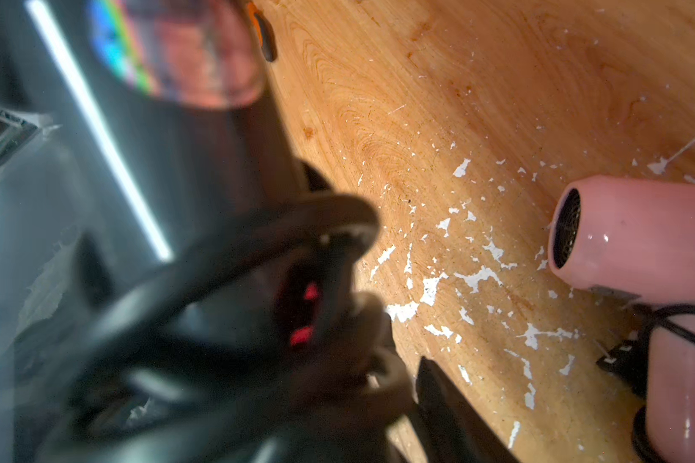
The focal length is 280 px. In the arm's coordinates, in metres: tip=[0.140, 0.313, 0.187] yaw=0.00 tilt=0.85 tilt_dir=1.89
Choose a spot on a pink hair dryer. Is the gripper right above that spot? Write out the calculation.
Pink hair dryer: pixel (652, 241)
Where the gripper would land: (400, 342)
Offset right in the picture ≈ 0.150 m
Offset up in the picture ≈ 0.057 m
Picture right, in the arm's axes = (cos(yaw), sin(yaw)) = (cos(0.00), sin(0.00)) = (1.000, 0.000)
Picture up, in the arm's axes = (-sin(yaw), cos(yaw)) = (0.000, 1.000)
Move = offset right · picture right + offset up · picture up = 0.150 · (1.000, 0.000) + 0.057 · (0.000, 1.000) = (0.150, 0.057) m
New position = tip + move = (0.140, 0.313) + (0.150, 0.057) = (0.290, 0.370) m
Length of the move = √(0.150² + 0.057²) = 0.160 m
Lined up (within 0.02 m)? 0.160 ≥ 0.02, so no
